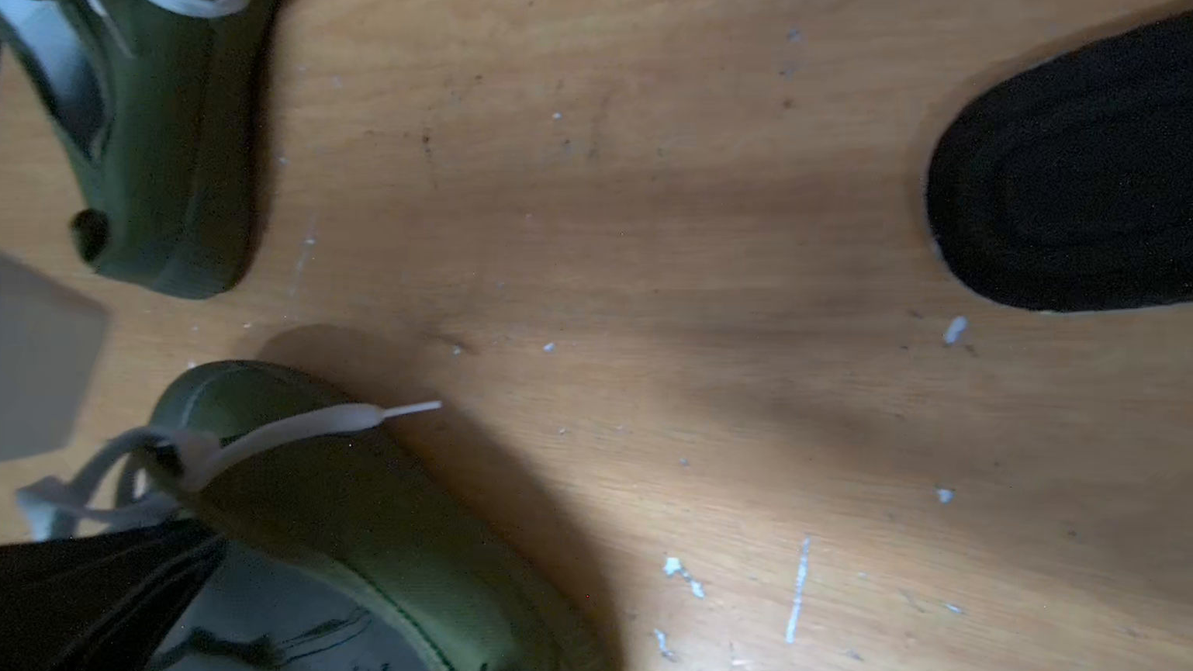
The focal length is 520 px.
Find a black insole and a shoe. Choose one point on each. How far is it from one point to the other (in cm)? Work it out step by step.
Black insole: pixel (1137, 176), depth ≈ 13.0 cm
Shoe: pixel (134, 34), depth ≈ 24.0 cm
Difference in the image plane ≈ 36.6 cm
Depth difference = 24.0 − 13.0 = 11.0 cm
Distance = √(difference in the image plane² + depth difference²) = √(36.6² + 11.0²) = 38.2 cm
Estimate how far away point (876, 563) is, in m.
0.15
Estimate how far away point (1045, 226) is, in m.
0.14
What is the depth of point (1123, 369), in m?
0.14
